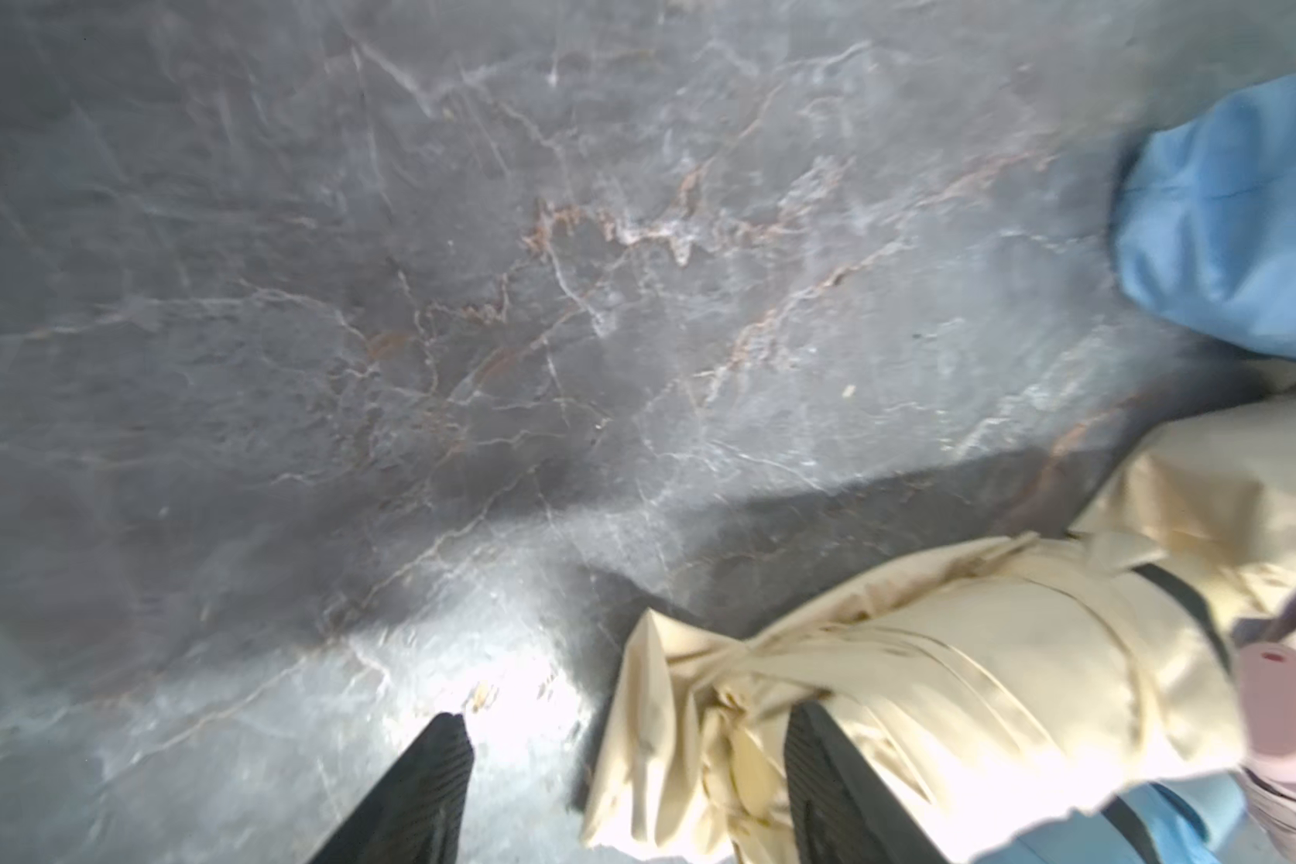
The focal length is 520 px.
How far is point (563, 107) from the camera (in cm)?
10.4
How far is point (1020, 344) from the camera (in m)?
0.168
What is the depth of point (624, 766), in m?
0.128
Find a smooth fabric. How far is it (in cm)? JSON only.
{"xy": [1025, 685], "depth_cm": 12.4}
